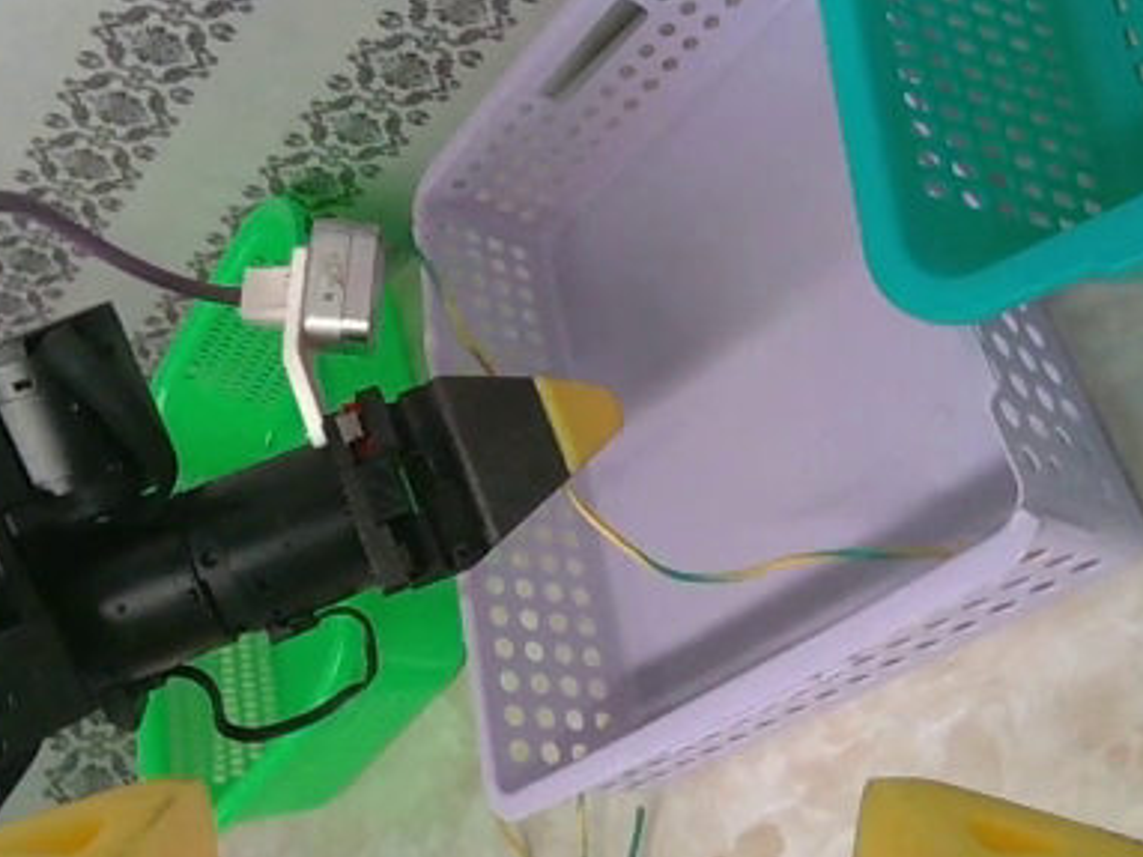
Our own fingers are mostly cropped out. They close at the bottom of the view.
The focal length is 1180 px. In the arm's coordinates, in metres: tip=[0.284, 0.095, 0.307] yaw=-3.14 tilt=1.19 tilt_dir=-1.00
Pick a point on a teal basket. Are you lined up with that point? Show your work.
Teal basket: pixel (977, 111)
Where the gripper would land if lowered vertically: right of the picture
Error right in the picture ≈ -0.074 m
Error up in the picture ≈ 0.229 m
Picture right, in the arm's axes = (cos(yaw), sin(yaw)) = (cos(-3.14), sin(-3.14)) = (-1.000, -0.002)
Picture up, in the arm's axes = (-sin(yaw), cos(yaw)) = (0.002, -1.000)
Move = error right * picture right + error up * picture up = -0.074 * (-1.000, -0.002) + 0.229 * (0.002, -1.000) = (0.074, -0.229) m
New position = tip + move = (0.284, 0.095) + (0.074, -0.229) = (0.358, -0.134) m
Distance to move = sqrt(0.074^2 + (-0.229)^2) = 0.241 m
Lined up (within 0.02 m)? 0.241 >= 0.02, so no
